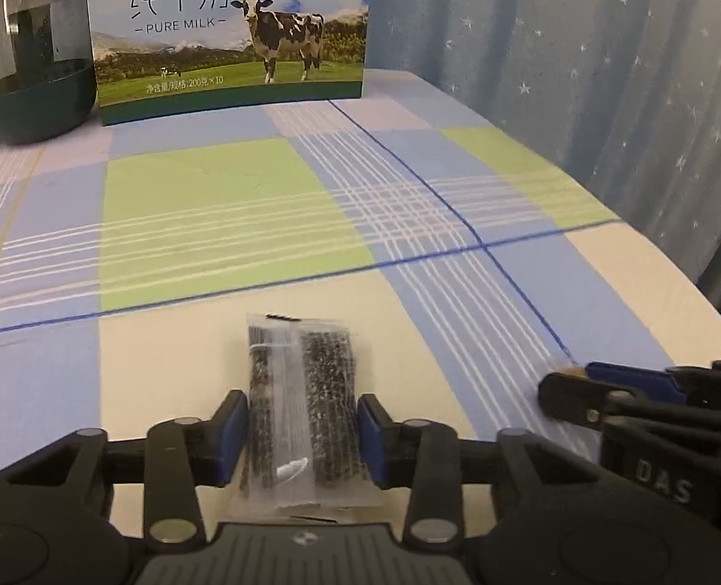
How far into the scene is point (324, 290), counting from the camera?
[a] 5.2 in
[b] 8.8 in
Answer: [b] 8.8 in
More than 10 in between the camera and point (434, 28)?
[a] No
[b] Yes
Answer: [b] Yes
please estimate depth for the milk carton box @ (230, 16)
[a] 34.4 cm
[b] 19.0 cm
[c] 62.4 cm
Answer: [a] 34.4 cm
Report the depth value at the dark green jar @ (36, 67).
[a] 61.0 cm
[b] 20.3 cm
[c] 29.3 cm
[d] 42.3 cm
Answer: [c] 29.3 cm
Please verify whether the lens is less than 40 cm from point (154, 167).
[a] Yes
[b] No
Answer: [a] Yes
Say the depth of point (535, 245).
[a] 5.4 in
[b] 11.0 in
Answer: [b] 11.0 in
